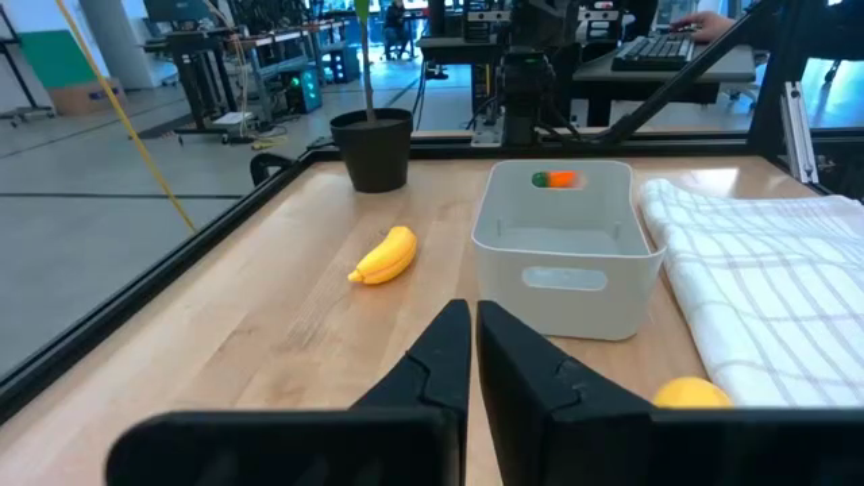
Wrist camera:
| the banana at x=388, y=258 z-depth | 42.6 cm |
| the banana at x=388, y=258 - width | 3.5 cm |
